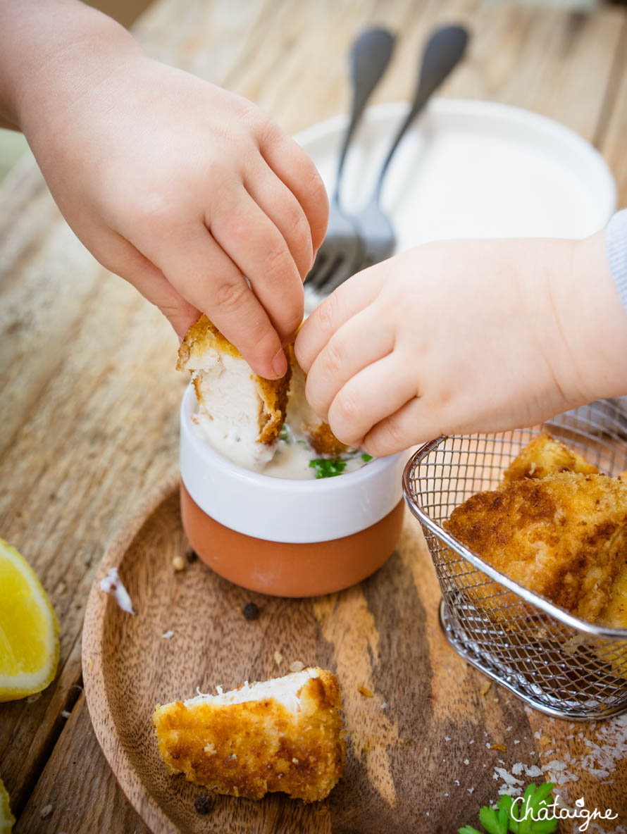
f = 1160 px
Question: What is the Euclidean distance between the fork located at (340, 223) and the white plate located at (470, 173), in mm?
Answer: Measured point to point, the fork located at (340, 223) and the white plate located at (470, 173) are 101 millimeters apart.

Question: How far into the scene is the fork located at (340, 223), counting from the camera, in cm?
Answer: Relative to the camera, the fork located at (340, 223) sits at a depth of 63.3 centimeters.

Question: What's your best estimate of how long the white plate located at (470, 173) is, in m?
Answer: The object referred to as the white plate located at (470, 173) is roughly 0.188 meters long.

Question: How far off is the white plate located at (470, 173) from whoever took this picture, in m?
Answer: The depth of the white plate located at (470, 173) is 0.685 meters.

